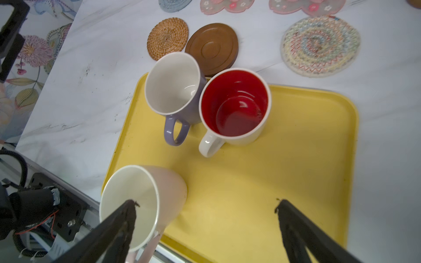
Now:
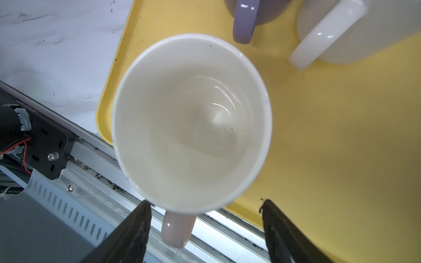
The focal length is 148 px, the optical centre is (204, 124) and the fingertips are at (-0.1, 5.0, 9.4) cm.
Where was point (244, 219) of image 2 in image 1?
[190, 260]
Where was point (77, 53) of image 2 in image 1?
[94, 147]
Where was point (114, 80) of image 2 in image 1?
[113, 166]
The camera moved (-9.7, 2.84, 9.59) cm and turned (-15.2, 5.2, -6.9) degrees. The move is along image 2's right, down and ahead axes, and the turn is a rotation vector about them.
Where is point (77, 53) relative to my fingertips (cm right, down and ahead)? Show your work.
Match in image 1: (94, 147)
Lens distortion: small, but non-square pixels can throw off triangulation
Depth ≈ 21.7 cm
Right of the camera ≈ -18.7 cm
Down from the camera ≈ -9.7 cm
Offset = (right, down, depth) - fingertips = (-18.7, -9.7, 21.7) - (-0.1, 5.0, 9.4) = (-18.6, -14.7, 12.3) cm
Would closing now pinch that exact spot? no
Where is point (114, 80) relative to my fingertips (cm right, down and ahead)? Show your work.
Match in image 1: (113, 166)
Lens distortion: small, but non-square pixels can throw off triangulation
Depth ≈ 19.4 cm
Right of the camera ≈ -11.9 cm
Down from the camera ≈ -5.4 cm
Offset = (right, down, depth) - fingertips = (-11.9, -5.4, 19.4) - (-0.1, 5.0, 9.4) = (-11.8, -10.4, 10.0) cm
Would closing now pinch that exact spot? no
